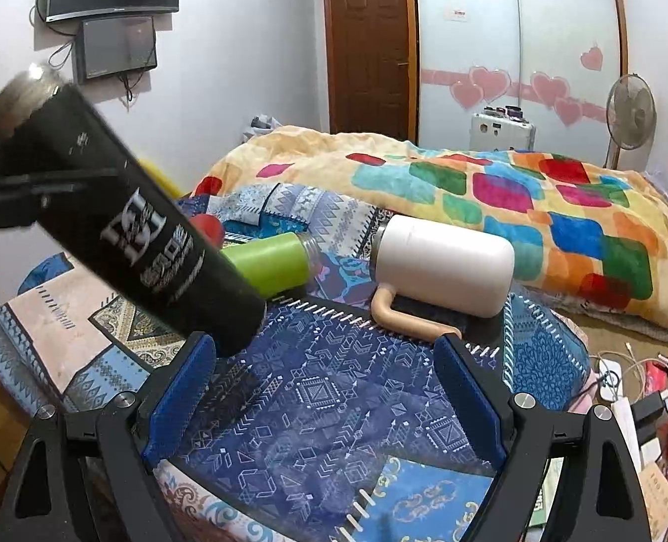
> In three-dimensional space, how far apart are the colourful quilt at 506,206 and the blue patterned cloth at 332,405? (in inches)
Around 24.3 in.
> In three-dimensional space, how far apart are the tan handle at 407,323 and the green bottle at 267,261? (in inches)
Around 6.0 in.
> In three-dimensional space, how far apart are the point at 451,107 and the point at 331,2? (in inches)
Around 63.2 in.
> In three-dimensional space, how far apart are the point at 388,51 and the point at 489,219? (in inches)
Around 93.4 in.
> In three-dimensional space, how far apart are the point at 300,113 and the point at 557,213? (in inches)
Around 92.7 in.
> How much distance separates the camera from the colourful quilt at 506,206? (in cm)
Depth: 62.2 cm.
